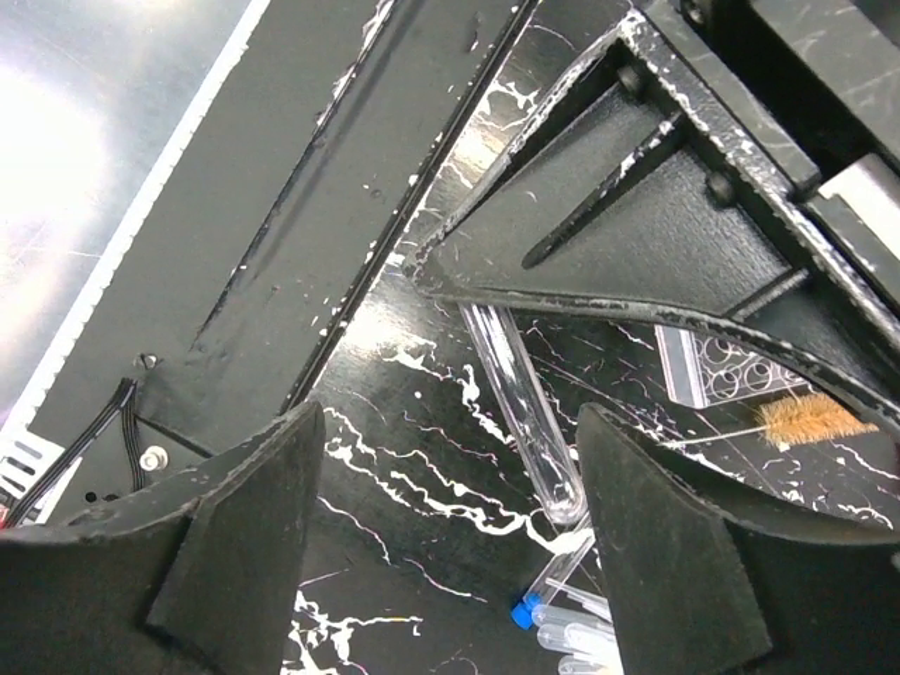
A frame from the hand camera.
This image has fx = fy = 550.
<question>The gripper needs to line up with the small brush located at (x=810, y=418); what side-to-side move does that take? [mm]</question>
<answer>Right: 201mm</answer>
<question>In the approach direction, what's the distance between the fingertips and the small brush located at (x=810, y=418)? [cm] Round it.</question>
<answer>About 8cm</answer>
